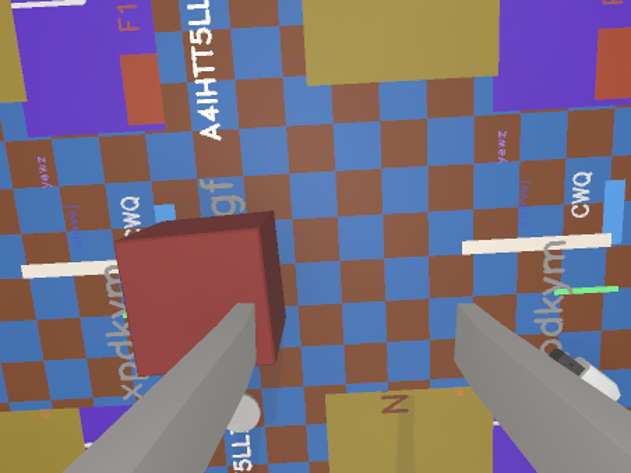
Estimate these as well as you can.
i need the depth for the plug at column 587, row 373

Estimated at 7.4 in.

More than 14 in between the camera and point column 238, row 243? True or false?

false

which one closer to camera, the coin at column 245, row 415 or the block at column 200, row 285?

The block, I think.

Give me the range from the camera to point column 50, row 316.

I'd estimate 7.8 in.

